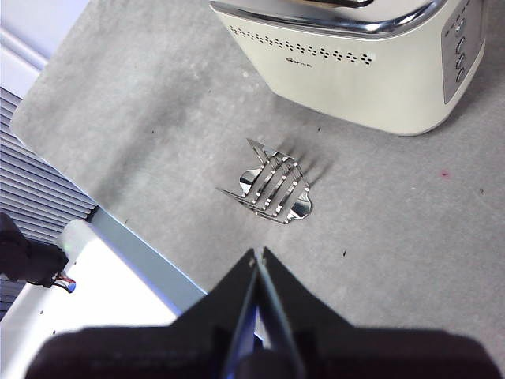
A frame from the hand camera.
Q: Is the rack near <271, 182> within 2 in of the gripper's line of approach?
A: no
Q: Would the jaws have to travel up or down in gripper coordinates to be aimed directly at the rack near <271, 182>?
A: down
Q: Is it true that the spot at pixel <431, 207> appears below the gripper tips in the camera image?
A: no
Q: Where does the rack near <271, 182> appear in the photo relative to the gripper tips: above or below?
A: above
